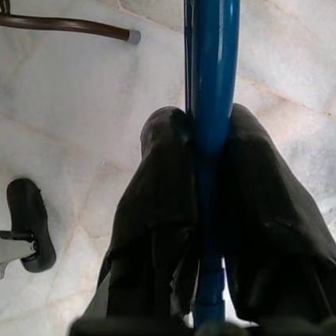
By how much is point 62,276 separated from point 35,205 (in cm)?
15.7

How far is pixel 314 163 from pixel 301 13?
29.5 cm

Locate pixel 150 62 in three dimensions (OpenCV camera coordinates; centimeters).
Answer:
(-3.5, -21.2, 63.6)

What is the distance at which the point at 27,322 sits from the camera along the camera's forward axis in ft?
2.22

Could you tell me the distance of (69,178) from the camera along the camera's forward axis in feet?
2.15

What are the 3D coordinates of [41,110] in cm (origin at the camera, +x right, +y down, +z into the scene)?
(-25.7, -11.9, 65.3)

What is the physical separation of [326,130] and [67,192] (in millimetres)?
525

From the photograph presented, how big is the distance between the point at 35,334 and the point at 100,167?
14.60 inches

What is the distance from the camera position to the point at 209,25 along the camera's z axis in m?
0.06

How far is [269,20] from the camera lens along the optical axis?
626 mm

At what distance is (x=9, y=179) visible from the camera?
2.177 ft

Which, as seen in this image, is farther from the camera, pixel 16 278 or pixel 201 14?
pixel 16 278

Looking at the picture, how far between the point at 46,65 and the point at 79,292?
467 millimetres

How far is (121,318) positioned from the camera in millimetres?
69

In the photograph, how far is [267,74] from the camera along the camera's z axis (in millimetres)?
629

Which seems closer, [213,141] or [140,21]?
[213,141]

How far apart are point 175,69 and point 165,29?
0.08 meters

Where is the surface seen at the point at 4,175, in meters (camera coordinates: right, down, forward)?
(-0.337, 0.016, 0.664)

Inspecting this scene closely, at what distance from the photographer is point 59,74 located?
64.9 centimetres

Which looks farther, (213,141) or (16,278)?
(16,278)

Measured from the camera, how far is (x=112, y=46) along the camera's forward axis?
640 mm
